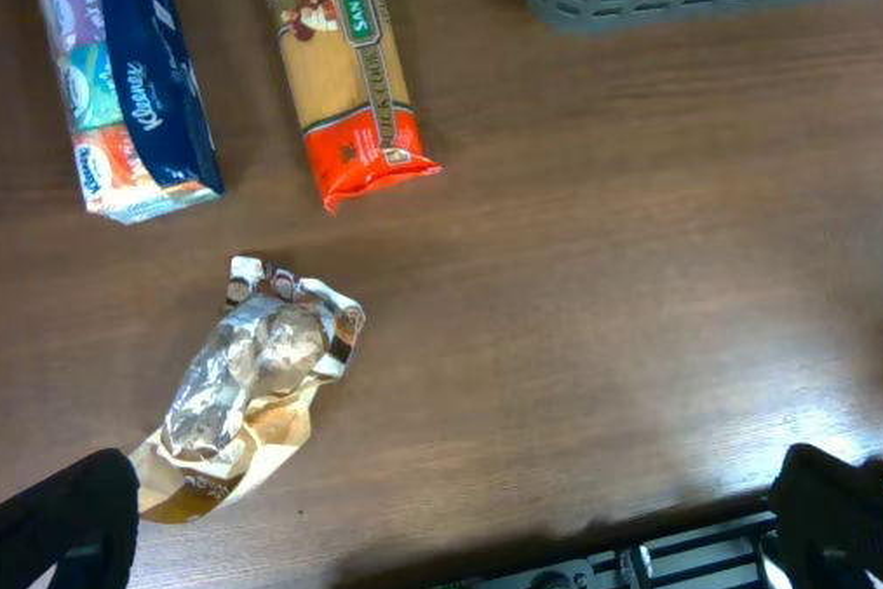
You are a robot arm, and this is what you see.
For someone behind the camera facing the same way, is the packet at 147,166 on their right-hand side? -> No
Measuring in pixels up from the bottom edge of the photo, is the wrapper at 277,347 at a lesser height than the packet at 147,166? -> Yes
To centre the packet at 147,166 in the frame, would a left or right pan of the camera help? -> Left
